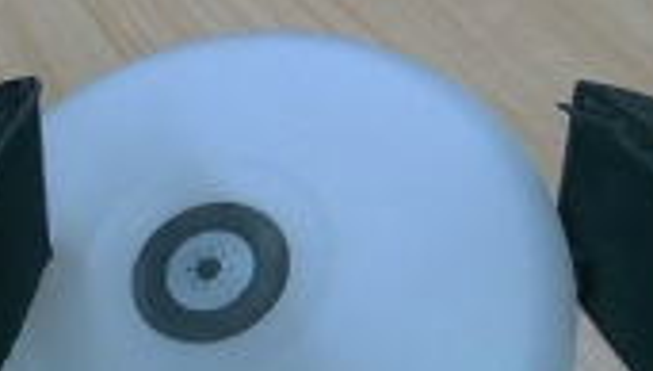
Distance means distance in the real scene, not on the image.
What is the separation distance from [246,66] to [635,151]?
0.165 feet

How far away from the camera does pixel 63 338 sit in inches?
3.35

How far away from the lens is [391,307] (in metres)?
0.083

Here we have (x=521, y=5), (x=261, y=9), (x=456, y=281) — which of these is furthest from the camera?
(x=261, y=9)

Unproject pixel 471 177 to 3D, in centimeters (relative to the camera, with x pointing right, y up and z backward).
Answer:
(1.5, 0.1, -9.0)

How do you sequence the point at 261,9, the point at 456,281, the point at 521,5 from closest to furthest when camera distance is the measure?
the point at 456,281 → the point at 521,5 → the point at 261,9

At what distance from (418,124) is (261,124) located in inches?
0.80

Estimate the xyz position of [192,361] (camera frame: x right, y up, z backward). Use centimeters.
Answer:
(-1.3, -1.7, -8.1)

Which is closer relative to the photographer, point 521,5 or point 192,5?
point 521,5

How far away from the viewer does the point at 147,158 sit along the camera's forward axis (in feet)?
0.318

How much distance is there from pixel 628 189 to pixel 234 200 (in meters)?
0.040

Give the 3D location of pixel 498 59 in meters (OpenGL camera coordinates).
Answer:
(0.055, 0.041, -0.274)

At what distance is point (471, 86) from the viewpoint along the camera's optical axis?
26.9cm

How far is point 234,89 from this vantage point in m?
0.116

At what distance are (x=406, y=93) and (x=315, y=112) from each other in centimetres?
1.1

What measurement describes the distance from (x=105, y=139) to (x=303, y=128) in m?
0.026

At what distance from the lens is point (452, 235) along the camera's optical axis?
0.087 metres

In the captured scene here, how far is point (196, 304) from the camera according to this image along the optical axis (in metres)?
0.085

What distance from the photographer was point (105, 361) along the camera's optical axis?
0.083 meters

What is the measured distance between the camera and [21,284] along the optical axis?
84mm

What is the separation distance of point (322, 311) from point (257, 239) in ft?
0.034

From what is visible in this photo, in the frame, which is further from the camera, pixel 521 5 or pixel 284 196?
pixel 521 5
